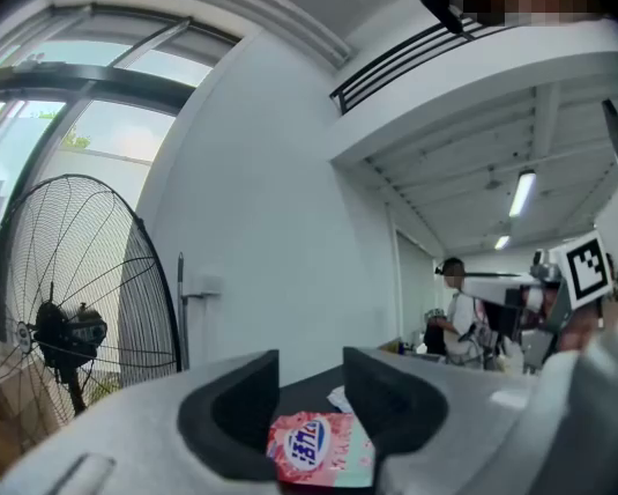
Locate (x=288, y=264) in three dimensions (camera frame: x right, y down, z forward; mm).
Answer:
(-121, 97, 1003)

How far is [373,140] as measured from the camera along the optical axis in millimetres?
1258

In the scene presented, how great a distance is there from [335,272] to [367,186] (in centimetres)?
122.0

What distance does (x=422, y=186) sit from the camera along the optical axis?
214.5cm

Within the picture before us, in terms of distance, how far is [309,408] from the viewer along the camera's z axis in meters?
0.404

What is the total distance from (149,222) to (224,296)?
460mm

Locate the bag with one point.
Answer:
[315,449]

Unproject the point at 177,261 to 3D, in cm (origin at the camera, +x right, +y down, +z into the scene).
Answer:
(-55.3, 5.2, 62.4)

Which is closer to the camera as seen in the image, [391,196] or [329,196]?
[329,196]

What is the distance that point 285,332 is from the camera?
35.17 inches

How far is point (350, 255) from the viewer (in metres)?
1.439

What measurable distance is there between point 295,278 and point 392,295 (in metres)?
1.399

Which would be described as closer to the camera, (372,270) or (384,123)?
(384,123)

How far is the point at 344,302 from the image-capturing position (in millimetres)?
1273

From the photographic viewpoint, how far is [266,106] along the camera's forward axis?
113.8 cm

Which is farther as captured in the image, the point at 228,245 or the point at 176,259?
the point at 228,245

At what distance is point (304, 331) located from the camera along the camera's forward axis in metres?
0.976

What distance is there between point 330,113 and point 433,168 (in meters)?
1.365
